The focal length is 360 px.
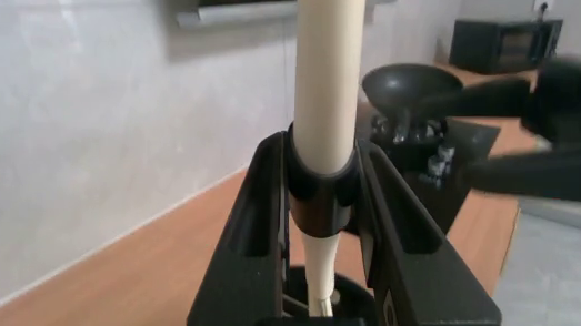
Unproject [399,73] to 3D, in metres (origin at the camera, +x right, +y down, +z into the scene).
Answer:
(0.351, -0.289, 1.166)

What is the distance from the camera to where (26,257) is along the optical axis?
23.52 inches

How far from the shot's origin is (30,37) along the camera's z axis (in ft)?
1.73

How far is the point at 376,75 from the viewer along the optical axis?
45.37 inches

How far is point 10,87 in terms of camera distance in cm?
52.2

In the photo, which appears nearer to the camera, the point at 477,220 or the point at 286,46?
the point at 477,220

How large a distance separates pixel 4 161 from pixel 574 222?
7.150ft

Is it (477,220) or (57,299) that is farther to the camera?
(477,220)

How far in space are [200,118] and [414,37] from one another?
1.18m

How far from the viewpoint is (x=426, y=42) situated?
1.74 meters

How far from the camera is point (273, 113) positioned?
1045mm

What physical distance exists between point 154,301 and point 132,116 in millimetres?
347

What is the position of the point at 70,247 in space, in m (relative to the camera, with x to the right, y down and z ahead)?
(-0.400, 0.155, 0.656)

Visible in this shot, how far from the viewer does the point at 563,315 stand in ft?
4.42

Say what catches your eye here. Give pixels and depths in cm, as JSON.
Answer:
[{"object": "black microwave", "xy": [500, 40], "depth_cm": 159.1}, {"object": "dark pan", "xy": [410, 82], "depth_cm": 114.7}]

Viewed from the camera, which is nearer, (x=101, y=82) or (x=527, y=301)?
(x=101, y=82)

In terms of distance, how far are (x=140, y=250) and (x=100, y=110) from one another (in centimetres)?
26.0

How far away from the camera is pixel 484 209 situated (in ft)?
2.43
